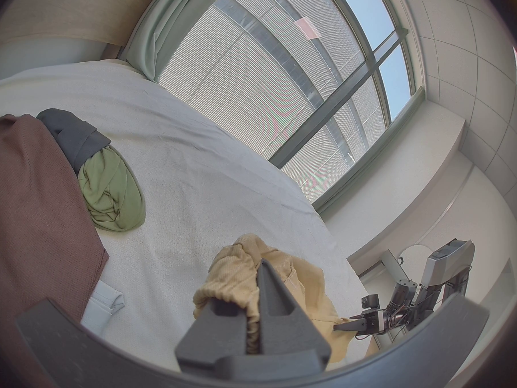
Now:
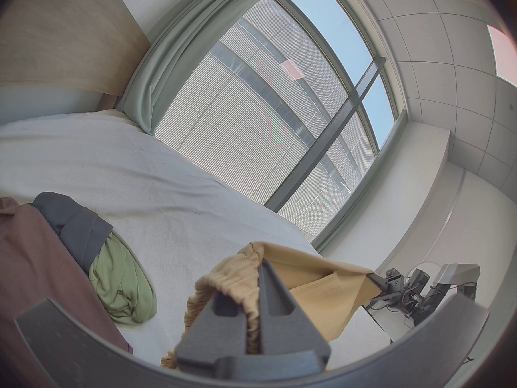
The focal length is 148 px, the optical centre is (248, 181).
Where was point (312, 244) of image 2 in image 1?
[313, 205]
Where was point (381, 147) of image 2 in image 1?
[393, 120]
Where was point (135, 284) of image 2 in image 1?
[124, 187]
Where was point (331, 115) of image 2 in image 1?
[344, 78]
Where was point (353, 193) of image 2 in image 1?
[357, 162]
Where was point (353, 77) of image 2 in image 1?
[372, 42]
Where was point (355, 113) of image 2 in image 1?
[371, 78]
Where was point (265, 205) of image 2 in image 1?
[269, 160]
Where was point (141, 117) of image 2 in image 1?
[145, 64]
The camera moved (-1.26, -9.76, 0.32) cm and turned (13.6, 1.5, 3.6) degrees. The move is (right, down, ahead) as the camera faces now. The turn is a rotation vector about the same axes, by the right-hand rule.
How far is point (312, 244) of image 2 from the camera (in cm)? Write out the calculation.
In image 1: (313, 205)
Lens distortion: too large to triangulate
Depth ≈ 184.1 cm
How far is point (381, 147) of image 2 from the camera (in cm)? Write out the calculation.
In image 1: (393, 120)
Lens distortion: too large to triangulate
Depth ≈ 173.5 cm
